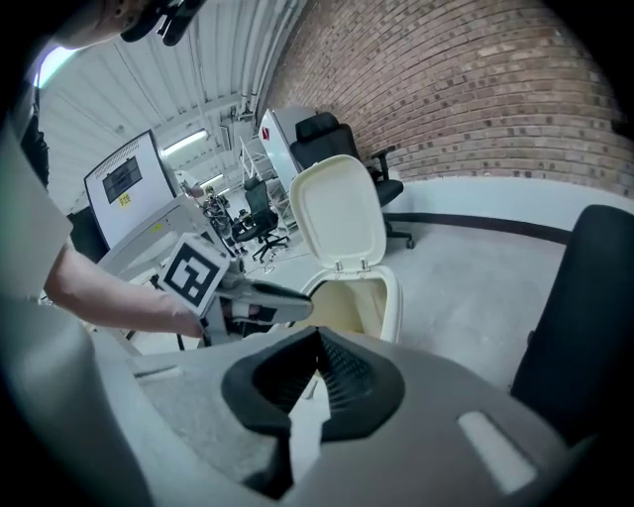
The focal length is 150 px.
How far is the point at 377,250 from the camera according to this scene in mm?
299

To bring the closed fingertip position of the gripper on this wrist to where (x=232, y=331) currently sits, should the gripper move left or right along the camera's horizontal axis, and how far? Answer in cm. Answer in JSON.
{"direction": "left", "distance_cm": 10.5}

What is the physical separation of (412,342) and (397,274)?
1.343ft

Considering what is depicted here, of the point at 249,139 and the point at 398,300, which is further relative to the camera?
the point at 249,139

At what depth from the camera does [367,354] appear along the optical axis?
65 millimetres

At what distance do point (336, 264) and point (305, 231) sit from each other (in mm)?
110

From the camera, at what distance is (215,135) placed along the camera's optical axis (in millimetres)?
2525

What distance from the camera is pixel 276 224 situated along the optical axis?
2.104m

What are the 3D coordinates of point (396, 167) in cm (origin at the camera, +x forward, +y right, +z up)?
(111.5, 67.6, 74.9)

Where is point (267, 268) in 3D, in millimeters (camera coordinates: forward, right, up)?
(1704, -600, -178)

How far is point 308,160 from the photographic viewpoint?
1.056 meters

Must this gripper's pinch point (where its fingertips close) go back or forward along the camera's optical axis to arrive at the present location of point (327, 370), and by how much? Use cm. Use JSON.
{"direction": "back", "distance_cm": 2.0}

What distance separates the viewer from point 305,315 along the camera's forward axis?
20.4 cm

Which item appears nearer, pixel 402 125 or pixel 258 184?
pixel 402 125

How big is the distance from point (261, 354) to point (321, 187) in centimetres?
30.0

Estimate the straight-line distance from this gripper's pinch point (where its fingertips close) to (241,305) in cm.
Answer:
10.3

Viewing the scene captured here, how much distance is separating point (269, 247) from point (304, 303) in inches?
81.53

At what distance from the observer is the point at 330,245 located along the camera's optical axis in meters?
0.358

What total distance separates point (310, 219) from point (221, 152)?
4697mm

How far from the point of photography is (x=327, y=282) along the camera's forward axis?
0.360 meters

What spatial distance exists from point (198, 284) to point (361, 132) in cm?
165.0

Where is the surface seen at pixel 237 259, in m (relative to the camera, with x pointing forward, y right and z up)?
(0.199, -0.117, -0.009)

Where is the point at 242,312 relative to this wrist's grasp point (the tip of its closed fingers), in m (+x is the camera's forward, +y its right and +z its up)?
(0.058, -0.087, -0.019)

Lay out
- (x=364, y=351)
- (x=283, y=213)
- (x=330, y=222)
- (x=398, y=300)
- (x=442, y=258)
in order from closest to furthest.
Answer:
(x=364, y=351) < (x=398, y=300) < (x=330, y=222) < (x=442, y=258) < (x=283, y=213)

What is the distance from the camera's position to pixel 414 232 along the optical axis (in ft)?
3.550

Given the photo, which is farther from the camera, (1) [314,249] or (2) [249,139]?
(2) [249,139]

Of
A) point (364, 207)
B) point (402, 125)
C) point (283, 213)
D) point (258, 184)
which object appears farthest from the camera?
point (283, 213)
